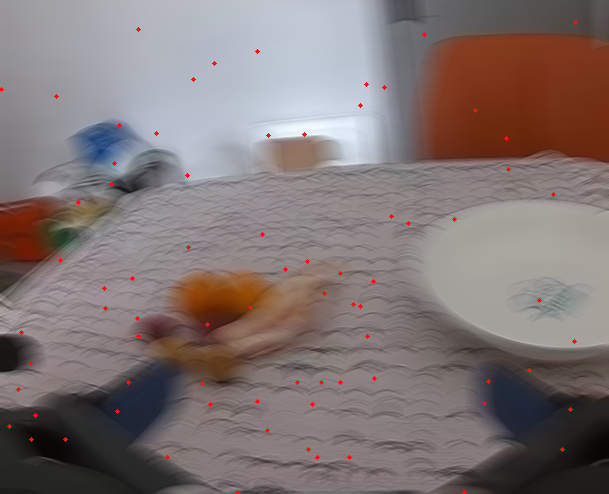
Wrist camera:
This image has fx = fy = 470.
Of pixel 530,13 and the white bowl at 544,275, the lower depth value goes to the white bowl at 544,275.
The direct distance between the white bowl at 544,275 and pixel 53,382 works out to 41.0 cm.
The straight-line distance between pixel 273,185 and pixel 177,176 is 159.5 cm.
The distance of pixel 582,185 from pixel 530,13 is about 134.7 cm.
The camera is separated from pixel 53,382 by 33.7 cm.
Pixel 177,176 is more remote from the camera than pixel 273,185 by 147.9 cm.
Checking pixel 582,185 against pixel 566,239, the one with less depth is pixel 566,239.
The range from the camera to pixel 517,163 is 57.9 cm.
